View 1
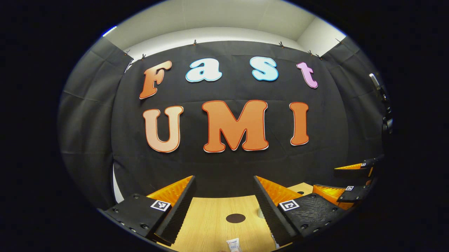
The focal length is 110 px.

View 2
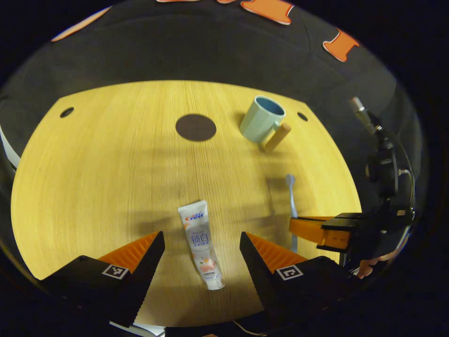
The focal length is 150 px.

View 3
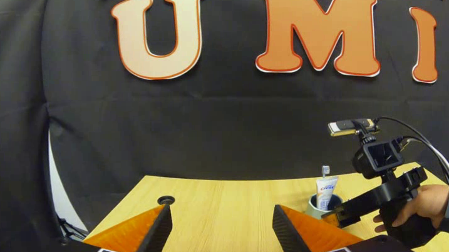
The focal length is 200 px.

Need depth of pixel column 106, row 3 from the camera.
around 46.6 centimeters
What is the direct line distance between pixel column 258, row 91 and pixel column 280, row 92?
around 6.0 centimeters
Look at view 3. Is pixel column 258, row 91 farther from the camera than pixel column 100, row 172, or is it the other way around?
pixel column 100, row 172
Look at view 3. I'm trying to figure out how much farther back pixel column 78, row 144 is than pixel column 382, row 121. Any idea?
around 15.6 centimeters
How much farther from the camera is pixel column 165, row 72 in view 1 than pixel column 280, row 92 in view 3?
23.0 centimeters
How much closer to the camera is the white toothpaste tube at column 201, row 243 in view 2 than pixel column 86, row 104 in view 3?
41.0 centimeters
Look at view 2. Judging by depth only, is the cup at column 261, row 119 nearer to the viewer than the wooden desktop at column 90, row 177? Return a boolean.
false
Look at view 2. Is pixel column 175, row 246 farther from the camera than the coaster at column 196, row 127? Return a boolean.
false
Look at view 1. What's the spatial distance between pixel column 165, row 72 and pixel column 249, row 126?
around 86.0 centimeters
